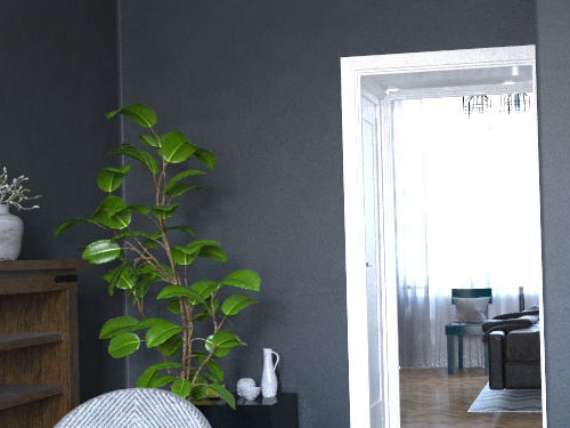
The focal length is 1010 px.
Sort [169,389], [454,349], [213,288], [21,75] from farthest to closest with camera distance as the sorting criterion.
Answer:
[454,349], [169,389], [21,75], [213,288]

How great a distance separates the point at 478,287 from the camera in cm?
998

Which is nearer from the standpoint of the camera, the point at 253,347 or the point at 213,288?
the point at 213,288

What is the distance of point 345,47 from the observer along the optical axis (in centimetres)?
578

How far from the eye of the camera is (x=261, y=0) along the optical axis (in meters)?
5.94

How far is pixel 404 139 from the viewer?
10314 millimetres

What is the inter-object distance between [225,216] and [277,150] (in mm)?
494

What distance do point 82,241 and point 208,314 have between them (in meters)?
0.93

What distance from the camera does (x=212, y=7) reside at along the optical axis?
602 centimetres

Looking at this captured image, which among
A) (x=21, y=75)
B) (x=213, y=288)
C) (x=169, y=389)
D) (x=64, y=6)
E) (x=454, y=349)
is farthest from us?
(x=454, y=349)

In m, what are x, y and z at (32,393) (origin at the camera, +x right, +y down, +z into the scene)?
(-1.05, 0.75, 4.36)

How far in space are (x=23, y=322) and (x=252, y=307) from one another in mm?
1527

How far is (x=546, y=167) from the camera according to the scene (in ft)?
14.2

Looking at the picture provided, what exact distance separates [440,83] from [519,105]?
164cm

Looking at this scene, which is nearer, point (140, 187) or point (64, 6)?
point (64, 6)

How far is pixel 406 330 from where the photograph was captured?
1021 cm

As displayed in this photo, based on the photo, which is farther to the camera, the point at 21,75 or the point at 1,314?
the point at 21,75

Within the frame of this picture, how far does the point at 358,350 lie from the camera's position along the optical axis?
5663mm

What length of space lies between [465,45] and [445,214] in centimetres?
468

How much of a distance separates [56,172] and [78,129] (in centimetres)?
35

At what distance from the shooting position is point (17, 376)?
473cm

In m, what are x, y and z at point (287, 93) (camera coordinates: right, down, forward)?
(0.02, -0.70, 5.87)

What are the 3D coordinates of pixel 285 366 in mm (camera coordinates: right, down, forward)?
(5, 878, 5821)
